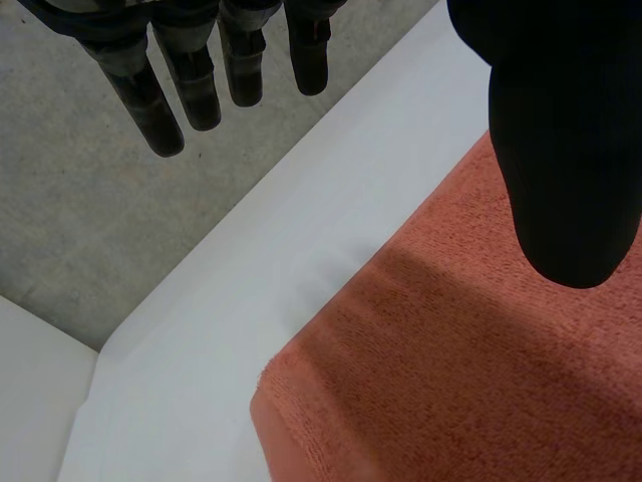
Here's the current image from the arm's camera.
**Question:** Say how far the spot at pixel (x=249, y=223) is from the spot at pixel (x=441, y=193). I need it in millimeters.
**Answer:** About 323 millimeters, straight-line.

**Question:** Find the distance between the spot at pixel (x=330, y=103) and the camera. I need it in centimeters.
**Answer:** It's about 70.0 centimeters away.

